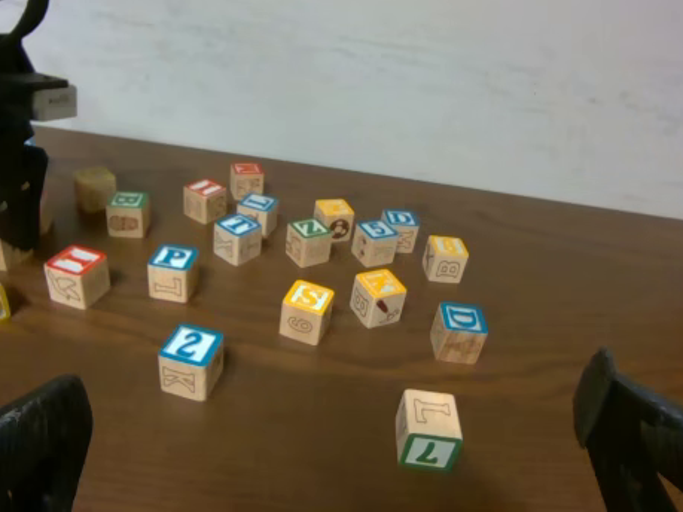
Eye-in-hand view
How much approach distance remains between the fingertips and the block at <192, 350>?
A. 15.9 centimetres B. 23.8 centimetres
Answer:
A
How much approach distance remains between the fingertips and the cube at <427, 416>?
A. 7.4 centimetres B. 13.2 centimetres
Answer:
B
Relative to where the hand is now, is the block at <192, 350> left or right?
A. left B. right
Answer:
A
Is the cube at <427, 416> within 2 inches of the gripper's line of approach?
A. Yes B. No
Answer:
B
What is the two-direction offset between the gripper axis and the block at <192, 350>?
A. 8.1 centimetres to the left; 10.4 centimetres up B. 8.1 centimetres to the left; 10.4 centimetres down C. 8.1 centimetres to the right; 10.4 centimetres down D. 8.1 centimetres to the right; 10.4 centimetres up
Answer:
B
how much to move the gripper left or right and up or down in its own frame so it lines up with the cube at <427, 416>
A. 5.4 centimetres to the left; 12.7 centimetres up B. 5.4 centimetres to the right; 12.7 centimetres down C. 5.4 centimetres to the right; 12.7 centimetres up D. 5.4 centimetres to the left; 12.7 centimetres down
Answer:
B
